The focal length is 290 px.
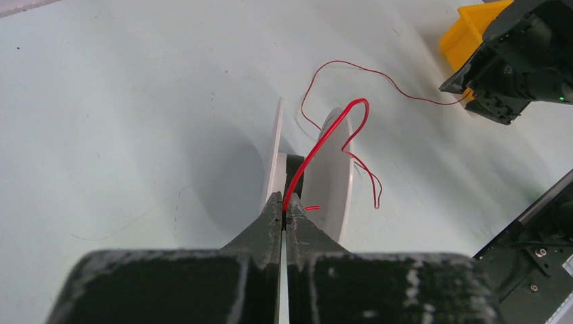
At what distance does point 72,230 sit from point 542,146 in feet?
2.508

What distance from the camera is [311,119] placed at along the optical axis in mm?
478

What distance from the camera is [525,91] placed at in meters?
0.330

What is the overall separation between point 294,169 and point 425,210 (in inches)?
10.34

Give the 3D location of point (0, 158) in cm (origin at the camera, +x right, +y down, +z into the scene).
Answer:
(-38.8, -0.5, 39.6)

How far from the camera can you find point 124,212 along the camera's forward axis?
39.3 centimetres

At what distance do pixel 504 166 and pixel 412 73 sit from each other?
22.8 cm

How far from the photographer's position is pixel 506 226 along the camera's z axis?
18.07 inches

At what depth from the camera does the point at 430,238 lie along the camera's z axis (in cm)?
43.6

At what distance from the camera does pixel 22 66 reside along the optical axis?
0.445 meters

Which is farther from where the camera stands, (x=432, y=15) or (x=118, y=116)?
(x=432, y=15)

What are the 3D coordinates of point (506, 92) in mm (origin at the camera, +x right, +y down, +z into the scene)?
(276, -87, 360)

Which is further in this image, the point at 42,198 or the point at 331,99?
the point at 331,99

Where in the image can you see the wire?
(325, 138)

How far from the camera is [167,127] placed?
1.450 feet

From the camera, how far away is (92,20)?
0.489 metres

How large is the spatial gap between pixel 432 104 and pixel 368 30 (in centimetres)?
18.7

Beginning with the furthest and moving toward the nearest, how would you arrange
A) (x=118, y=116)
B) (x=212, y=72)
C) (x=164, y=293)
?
(x=212, y=72), (x=118, y=116), (x=164, y=293)
